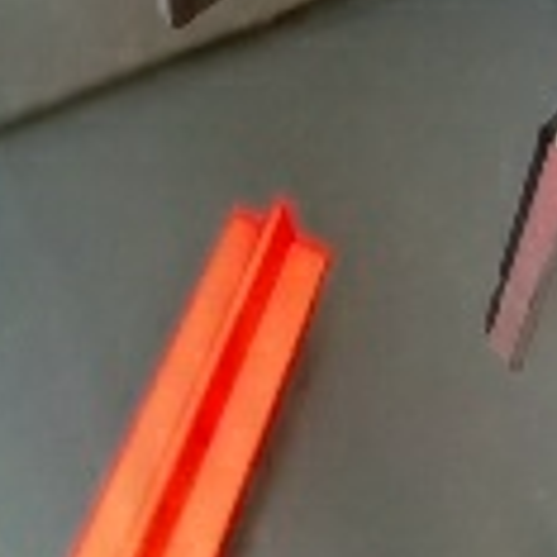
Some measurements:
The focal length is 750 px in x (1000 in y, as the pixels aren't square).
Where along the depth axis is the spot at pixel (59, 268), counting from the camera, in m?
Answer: 0.263 m.
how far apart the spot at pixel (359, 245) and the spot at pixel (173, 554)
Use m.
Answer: 0.113 m.
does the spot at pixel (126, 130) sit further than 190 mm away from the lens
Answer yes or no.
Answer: Yes.
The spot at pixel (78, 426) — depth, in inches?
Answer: 9.3 in.
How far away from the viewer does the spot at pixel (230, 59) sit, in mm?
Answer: 312 mm.
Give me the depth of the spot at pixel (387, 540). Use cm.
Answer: 21.8 cm.
